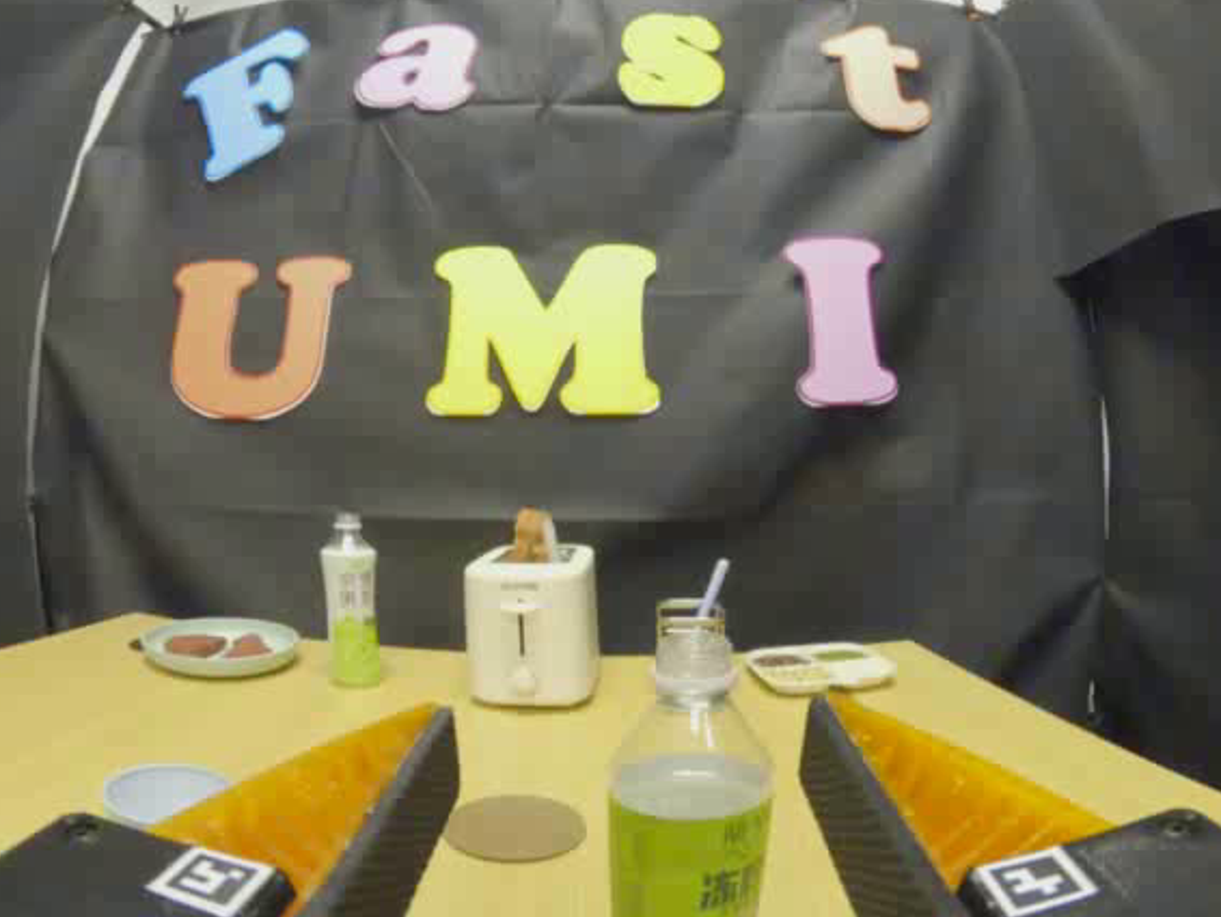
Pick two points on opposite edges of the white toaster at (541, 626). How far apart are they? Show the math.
Actual span ≈ 13.2 cm
Edge pixels: (467, 629), (597, 624)
Apparent span = √((597 - 467)² + (629 - 624)²) = 130 px
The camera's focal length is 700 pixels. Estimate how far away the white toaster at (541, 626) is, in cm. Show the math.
Depth = focal length × actual span / apparent span = 700 × 13.2 / 130 = 71.1 cm
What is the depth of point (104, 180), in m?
0.94
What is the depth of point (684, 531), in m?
0.95
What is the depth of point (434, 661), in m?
0.81
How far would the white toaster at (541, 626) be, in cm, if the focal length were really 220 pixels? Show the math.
Depth = focal length × actual span / apparent span = 220 × 13.2 / 130 = 22.3 cm
